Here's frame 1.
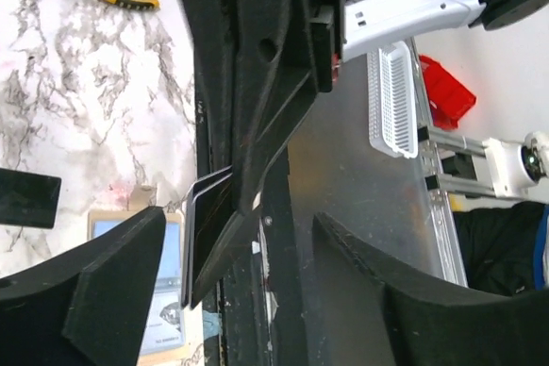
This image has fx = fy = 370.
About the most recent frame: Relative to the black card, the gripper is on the right.
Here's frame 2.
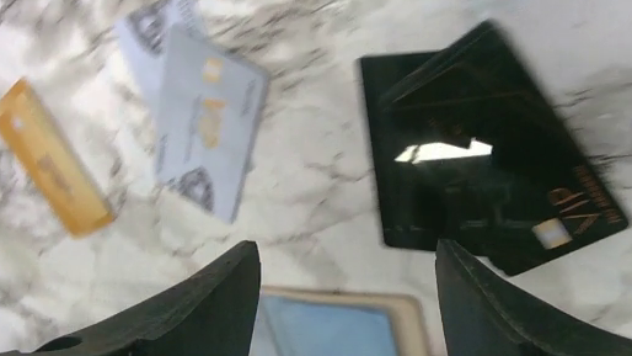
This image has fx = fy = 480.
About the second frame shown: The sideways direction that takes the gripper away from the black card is left.
